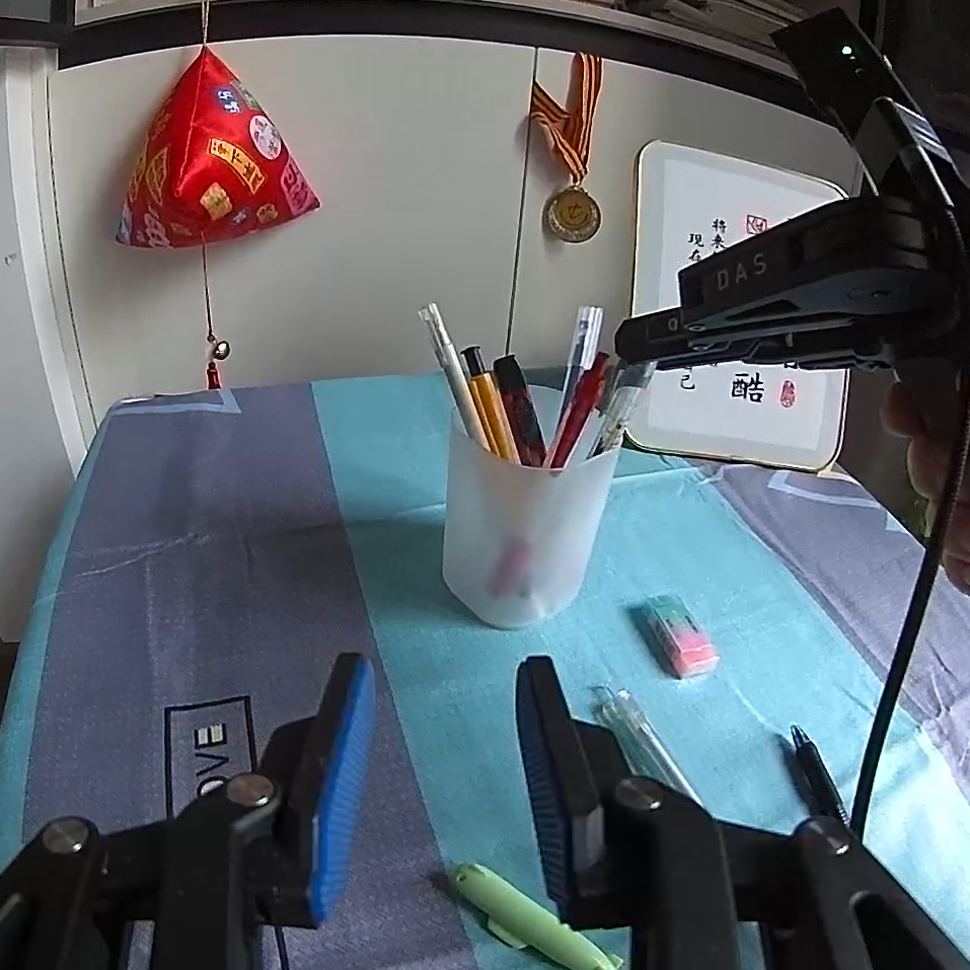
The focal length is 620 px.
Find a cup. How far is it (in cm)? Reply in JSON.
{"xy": [520, 529], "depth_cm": 26.1}
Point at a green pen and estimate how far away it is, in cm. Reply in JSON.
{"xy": [520, 922], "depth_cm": 17.6}
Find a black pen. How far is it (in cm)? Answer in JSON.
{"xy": [818, 791], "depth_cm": 22.0}
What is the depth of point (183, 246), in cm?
52.9
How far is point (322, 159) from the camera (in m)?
0.558
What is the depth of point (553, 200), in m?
0.641
